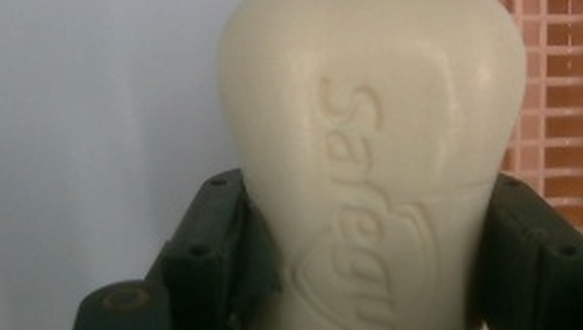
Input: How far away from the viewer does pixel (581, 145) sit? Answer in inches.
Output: The camera depth at pixel (581, 145) is 6.0 in.
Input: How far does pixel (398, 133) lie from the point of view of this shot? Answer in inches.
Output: The estimated depth of pixel (398, 133) from the camera is 3.0 in.
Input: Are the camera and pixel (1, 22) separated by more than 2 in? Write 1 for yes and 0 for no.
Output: 1
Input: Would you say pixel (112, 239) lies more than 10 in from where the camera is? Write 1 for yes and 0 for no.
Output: 0
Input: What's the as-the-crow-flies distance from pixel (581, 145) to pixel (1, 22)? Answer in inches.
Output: distance from pixel (581, 145) to pixel (1, 22) is roughly 6.8 in
